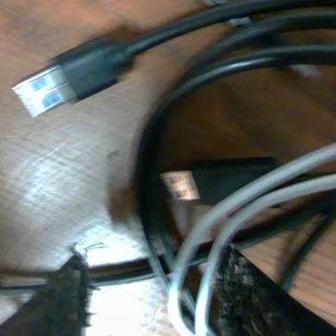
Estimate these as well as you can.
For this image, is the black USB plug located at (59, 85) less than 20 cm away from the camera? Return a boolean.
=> true
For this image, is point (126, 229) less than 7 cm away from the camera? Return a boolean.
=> false
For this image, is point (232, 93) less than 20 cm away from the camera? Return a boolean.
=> true
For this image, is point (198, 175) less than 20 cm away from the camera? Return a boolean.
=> true
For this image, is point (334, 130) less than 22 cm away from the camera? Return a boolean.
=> true
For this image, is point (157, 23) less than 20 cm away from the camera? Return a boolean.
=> true
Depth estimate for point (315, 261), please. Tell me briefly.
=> Somewhere near 12.1 cm.
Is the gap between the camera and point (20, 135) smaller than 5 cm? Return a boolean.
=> false
